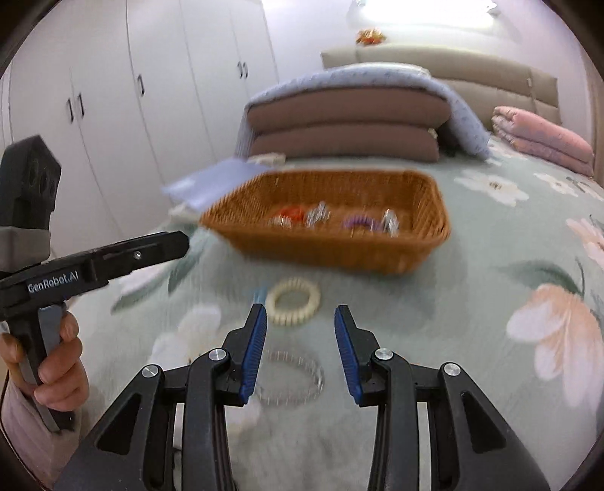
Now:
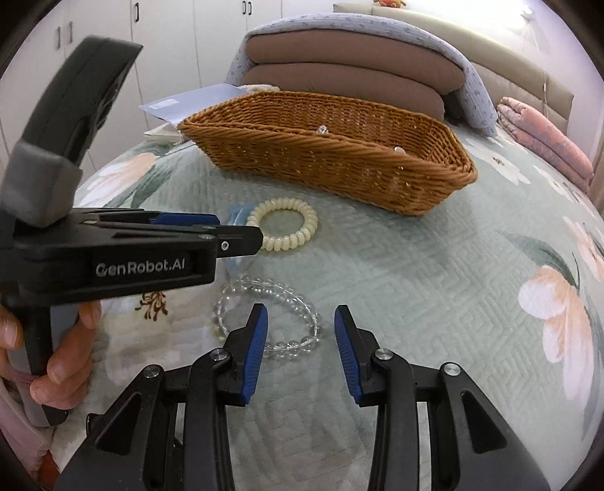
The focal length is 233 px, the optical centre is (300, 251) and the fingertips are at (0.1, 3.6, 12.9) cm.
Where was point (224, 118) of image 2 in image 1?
[239, 205]
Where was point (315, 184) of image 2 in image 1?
[317, 262]
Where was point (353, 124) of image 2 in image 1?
[349, 192]
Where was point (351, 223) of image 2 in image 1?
[348, 293]
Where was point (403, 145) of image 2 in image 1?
[396, 203]
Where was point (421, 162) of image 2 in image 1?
[395, 237]
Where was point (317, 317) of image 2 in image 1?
[321, 371]
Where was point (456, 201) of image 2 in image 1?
[446, 249]
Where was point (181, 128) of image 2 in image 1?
[203, 222]
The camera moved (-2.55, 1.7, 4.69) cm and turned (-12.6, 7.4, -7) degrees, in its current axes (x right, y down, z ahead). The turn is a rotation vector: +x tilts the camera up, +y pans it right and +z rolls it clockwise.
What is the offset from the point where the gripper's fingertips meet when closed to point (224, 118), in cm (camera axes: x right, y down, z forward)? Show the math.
Match in image 1: (239, 205)
Lens distortion: too large to triangulate
Depth: about 24.9 cm
Right of the camera: about -9.7 cm
Down from the camera: about -16.9 cm
From the fingertips = (right, down, depth) - fingertips = (-9.7, -16.9, 24.9) - (0.1, 3.6, 12.9) = (-9.8, -20.5, 12.0) cm
Between the fingers? no
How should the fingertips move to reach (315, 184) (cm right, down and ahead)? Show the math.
Match in image 1: (317, 262)
Lens distortion: small
Without the rotation = (317, 262) rotated by (12.6, -7.4, 7) degrees = (289, 211)
Disparity in y = 211 - 184 = 27 px
Pixels from centre = 211 - 251 = -40 px
Depth = (focal length * move down - pixels from centre * move ahead) / disparity = (233 * 1.7 - (-40) * 4.69) / 27 = (396.1 - (-187.6)) / 27 = 583.7 / 27 = 21.6 cm
Right of the camera: about 1.4 cm
Down from the camera: about -6.4 cm
From the fingertips = (right, down, depth) - fingertips = (1.4, -6.4, 21.6) - (0.1, 3.6, 12.9) = (1.3, -10.0, 8.7) cm
Between the fingers? no
